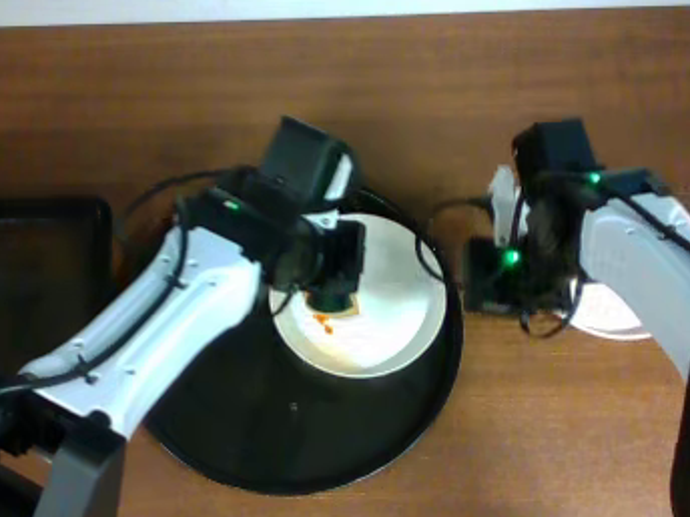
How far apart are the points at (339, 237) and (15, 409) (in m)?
0.363
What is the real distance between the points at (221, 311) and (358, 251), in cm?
21.8
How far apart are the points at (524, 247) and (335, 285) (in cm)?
16.3
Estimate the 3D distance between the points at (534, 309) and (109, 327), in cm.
43.6
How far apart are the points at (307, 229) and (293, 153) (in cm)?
8.6
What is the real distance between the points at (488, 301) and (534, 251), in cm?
7.1
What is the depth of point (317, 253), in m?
0.755
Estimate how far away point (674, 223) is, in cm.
61.0
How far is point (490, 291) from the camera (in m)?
0.814
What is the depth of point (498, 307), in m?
0.818
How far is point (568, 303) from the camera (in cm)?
83.7
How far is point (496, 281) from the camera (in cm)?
82.0
